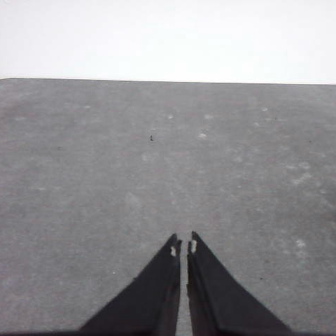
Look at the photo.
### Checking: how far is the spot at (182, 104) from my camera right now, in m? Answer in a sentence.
From where the picture was taken, the spot at (182, 104) is about 0.600 meters away.

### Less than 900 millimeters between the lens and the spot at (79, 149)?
Yes

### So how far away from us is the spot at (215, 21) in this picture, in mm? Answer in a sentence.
From where the picture was taken, the spot at (215, 21) is about 641 millimeters away.

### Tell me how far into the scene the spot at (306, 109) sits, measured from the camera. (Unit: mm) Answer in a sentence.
The spot at (306, 109) is at a depth of 581 millimeters.

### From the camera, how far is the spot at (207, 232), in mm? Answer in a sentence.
From where the picture was taken, the spot at (207, 232) is about 303 millimeters away.

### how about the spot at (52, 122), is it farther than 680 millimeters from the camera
No

